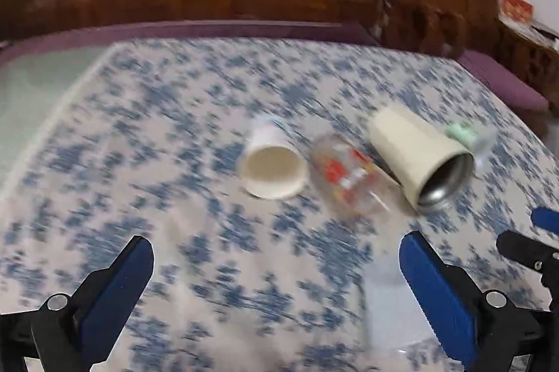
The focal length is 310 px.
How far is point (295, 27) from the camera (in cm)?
121.4
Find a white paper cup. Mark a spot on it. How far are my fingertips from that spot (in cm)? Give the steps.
Where the fingertips would meet: at (276, 229), depth ~ 13.1 cm
White paper cup: at (274, 172), depth ~ 32.0 cm
Ahead = object depth - fingertip depth = 32.0 - 13.1 = 18.9 cm
Right of the fingertips ~ -0.3 cm
Down from the fingertips ~ -1.2 cm
Straight-line distance = sqrt(ahead**2 + right**2 + down**2) = sqrt(18.9**2 + (-0.3)**2 + (-1.2)**2) = 18.9 cm
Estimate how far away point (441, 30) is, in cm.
92.7
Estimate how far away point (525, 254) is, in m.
0.137
